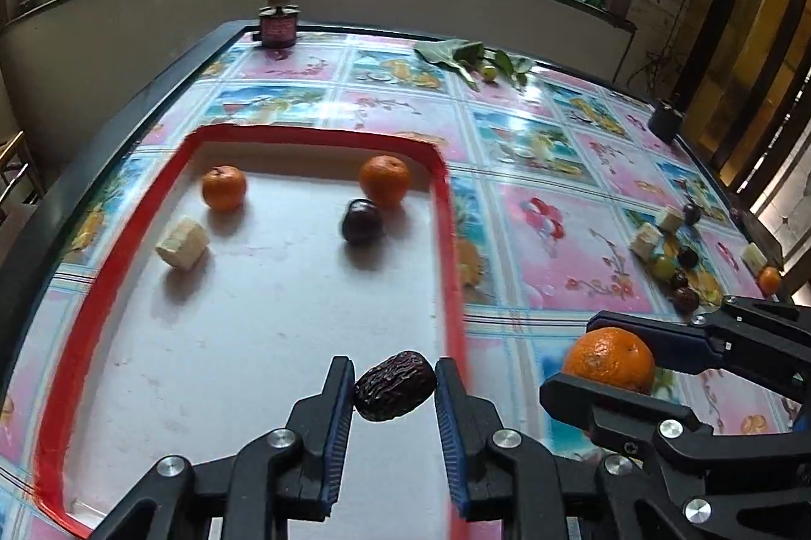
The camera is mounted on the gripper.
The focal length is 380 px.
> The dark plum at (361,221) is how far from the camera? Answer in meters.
0.231 meters.
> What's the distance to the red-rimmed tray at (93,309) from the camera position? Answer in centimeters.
16.3 centimeters.
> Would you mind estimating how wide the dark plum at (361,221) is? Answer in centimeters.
2.6 centimeters.
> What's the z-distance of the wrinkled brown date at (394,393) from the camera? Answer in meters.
0.114 meters.
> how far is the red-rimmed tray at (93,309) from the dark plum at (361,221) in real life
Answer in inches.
6.9 inches.
